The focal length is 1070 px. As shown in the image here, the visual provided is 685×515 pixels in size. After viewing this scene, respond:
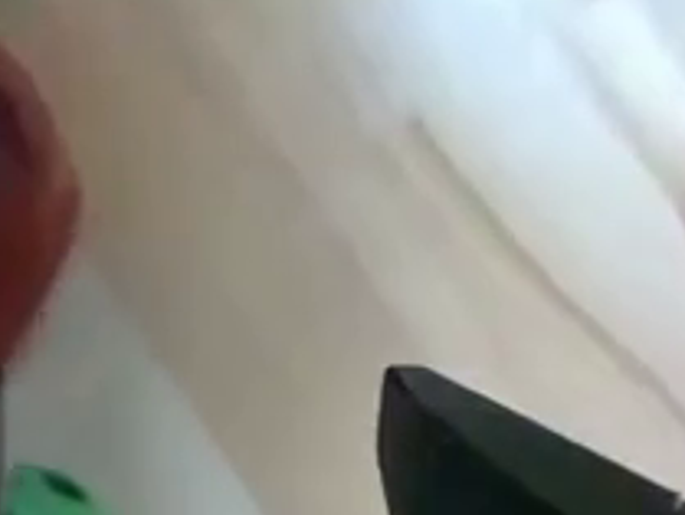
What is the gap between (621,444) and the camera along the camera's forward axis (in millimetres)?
175

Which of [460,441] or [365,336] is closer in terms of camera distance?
[460,441]

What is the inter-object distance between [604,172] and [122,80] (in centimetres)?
7.3

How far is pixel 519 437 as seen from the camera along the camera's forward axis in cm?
9.0

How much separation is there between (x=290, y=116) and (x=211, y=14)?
0.065ft

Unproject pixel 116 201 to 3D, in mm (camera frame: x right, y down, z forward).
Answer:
(-36, -9, 167)

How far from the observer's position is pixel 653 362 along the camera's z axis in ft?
0.569

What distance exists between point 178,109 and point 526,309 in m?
0.061

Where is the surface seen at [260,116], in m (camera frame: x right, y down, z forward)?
(-0.013, -0.022, 0.166)

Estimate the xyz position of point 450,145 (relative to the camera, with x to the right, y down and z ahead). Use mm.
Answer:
(15, -17, 167)

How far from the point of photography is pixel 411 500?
0.100 meters

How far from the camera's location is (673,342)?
17.3cm

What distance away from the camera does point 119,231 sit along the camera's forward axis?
0.168m

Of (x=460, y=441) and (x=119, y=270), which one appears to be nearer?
(x=460, y=441)

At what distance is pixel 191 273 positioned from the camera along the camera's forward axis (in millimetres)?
169

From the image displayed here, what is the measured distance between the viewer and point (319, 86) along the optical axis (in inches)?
6.51

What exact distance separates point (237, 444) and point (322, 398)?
0.62 inches

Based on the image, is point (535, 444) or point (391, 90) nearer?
point (535, 444)

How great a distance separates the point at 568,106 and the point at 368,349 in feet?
0.153

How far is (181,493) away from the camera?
0.573 ft
